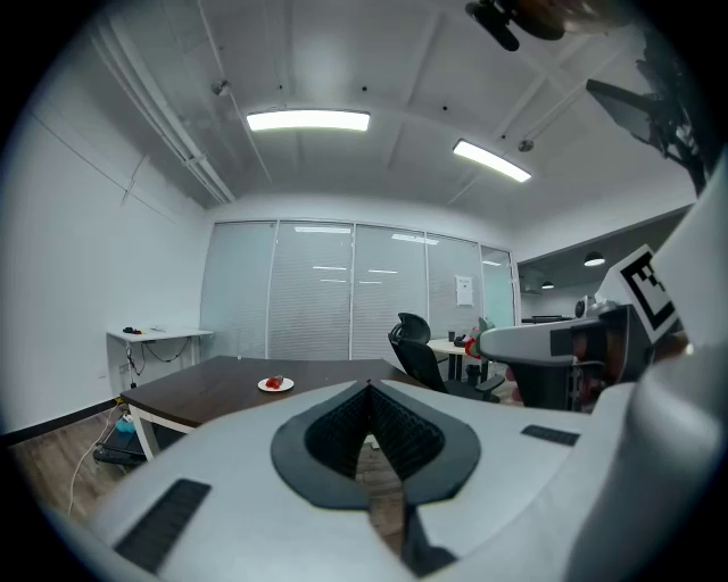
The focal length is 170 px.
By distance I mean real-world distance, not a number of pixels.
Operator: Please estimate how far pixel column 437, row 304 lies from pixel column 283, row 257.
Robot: 219cm.
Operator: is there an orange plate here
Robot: No.
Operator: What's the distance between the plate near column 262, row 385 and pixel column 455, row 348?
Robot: 176cm.
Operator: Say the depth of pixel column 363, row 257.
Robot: 225cm.
